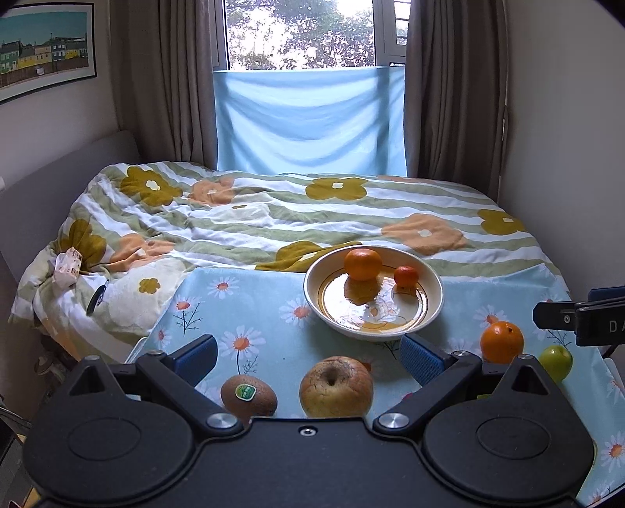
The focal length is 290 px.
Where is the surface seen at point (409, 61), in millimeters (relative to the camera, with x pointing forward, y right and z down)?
(1111, 506, -1049)

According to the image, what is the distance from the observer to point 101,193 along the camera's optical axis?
1006mm

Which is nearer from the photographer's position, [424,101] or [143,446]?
[143,446]

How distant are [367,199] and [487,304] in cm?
81.2

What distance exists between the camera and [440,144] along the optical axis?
1.34 metres

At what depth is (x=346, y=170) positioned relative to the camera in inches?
64.63

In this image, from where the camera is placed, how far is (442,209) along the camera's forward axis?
1077mm

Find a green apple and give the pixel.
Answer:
(555, 362)

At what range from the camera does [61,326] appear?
0.68 meters

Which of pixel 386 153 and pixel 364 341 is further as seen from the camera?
pixel 386 153

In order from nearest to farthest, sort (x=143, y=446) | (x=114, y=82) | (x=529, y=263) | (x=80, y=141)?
(x=143, y=446) < (x=529, y=263) < (x=80, y=141) < (x=114, y=82)

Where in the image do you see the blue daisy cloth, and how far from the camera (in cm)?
(250, 312), 41.9 cm

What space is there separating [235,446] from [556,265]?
129.7 cm

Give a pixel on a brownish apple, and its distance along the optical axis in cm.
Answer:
(335, 387), 24.9 cm

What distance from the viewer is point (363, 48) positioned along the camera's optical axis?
125.7 centimetres

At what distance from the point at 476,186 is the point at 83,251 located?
6.275ft

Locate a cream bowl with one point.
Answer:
(320, 296)

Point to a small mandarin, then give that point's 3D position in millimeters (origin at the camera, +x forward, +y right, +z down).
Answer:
(406, 275), at (416, 146, 6)

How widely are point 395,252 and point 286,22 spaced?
157.6 cm

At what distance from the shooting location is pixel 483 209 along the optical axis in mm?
1079

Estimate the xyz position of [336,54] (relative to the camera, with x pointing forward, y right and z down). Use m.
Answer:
(1.295, 0.160, -1.212)

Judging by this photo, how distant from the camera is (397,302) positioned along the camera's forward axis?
41.0 cm

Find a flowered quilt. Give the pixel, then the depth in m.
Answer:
[296,211], 1.096 m
